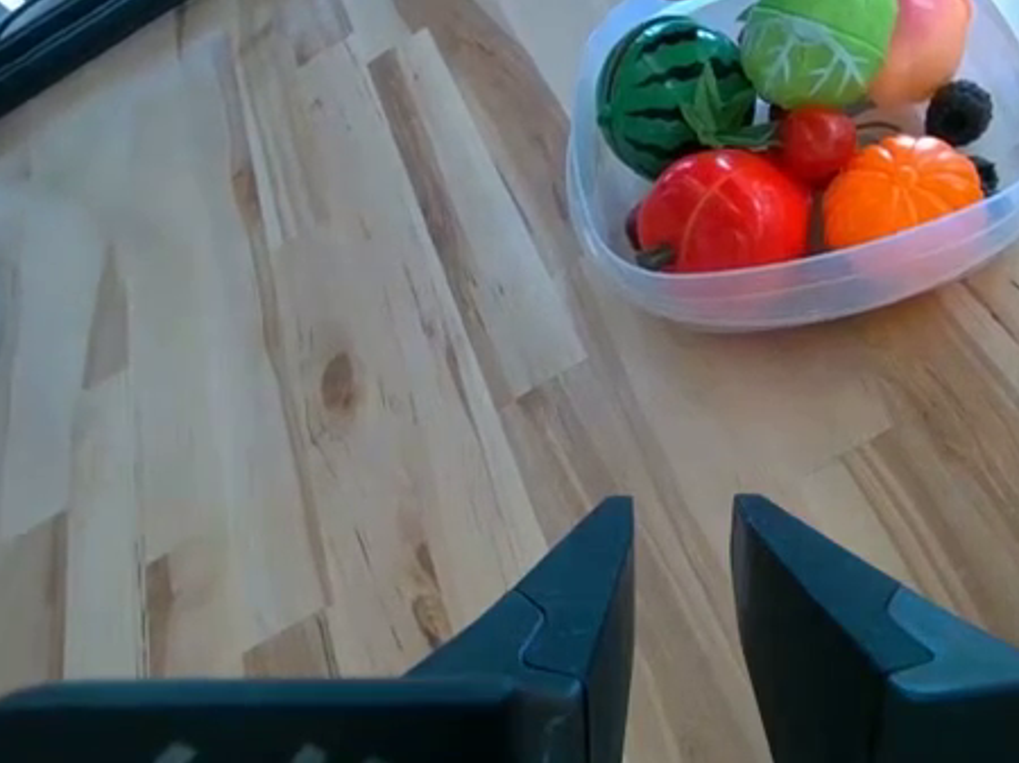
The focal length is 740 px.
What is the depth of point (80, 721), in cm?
3.4
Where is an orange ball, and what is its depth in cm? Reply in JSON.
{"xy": [906, 182], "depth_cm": 25.5}
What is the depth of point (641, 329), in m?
0.30
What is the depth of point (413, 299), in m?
0.35
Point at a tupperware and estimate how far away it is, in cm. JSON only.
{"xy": [836, 284], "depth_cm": 25.1}
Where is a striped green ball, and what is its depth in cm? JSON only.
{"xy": [669, 50], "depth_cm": 28.2}
